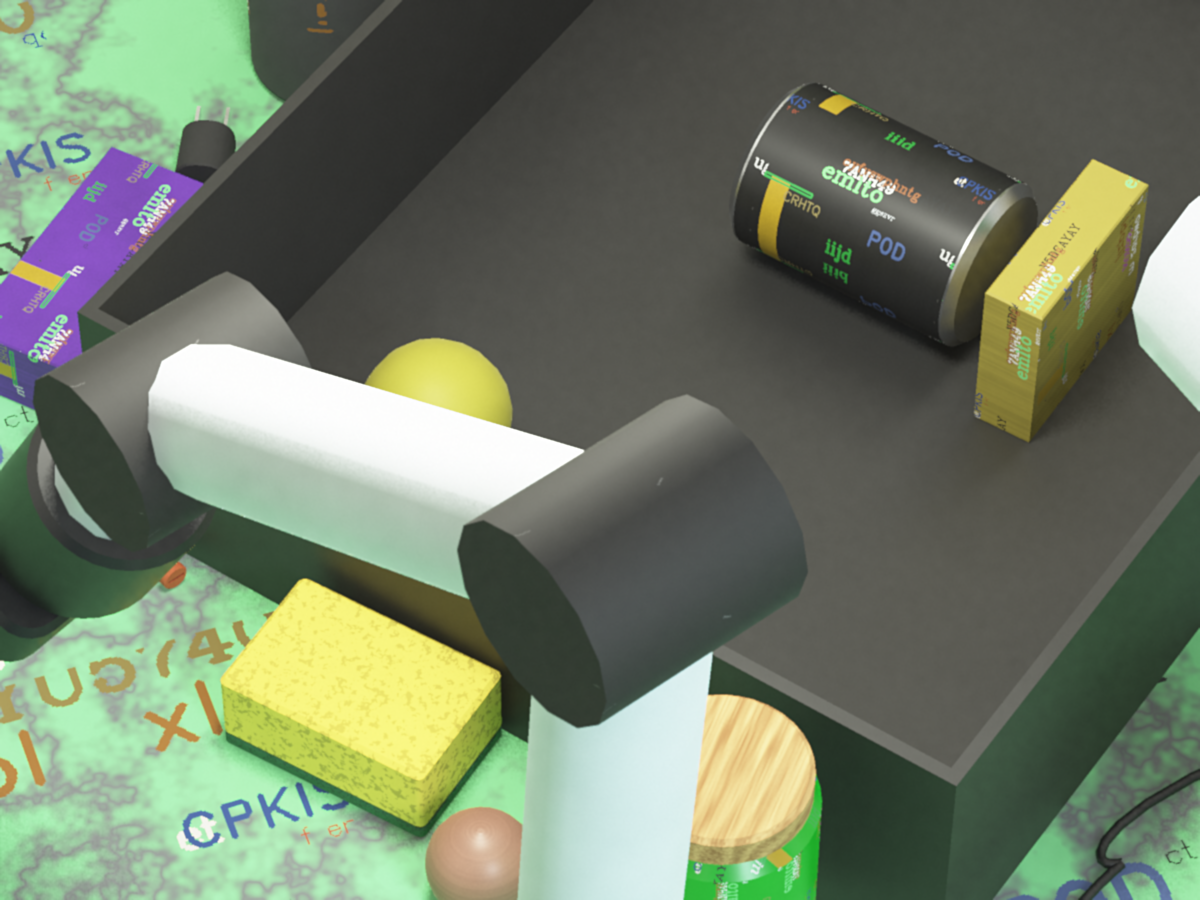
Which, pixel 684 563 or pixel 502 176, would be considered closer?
pixel 684 563

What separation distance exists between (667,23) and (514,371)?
0.693 ft

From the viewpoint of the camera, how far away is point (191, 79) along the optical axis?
7.197 ft

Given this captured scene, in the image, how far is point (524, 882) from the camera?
1471 millimetres

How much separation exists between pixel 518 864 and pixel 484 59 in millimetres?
416

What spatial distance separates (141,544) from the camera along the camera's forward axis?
1588 mm

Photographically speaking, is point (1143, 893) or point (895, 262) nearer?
point (1143, 893)

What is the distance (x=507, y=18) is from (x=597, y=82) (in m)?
0.059

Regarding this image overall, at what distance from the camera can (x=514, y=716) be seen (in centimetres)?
195.9

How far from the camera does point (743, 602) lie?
4.387 feet

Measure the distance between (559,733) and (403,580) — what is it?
55.7 centimetres

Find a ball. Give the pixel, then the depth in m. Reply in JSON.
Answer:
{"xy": [475, 856], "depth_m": 1.884}

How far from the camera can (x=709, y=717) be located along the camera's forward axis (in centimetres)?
179.5

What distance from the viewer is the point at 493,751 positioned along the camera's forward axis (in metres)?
1.964

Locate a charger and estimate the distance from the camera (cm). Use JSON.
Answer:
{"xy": [205, 147], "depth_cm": 213.4}

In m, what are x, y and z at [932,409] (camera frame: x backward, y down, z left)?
(-2.072, -0.017, -0.137)

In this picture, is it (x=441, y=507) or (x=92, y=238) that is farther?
(x=92, y=238)

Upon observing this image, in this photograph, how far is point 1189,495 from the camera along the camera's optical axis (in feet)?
6.234

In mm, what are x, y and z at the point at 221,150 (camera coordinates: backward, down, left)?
(-2136, -127, 161)
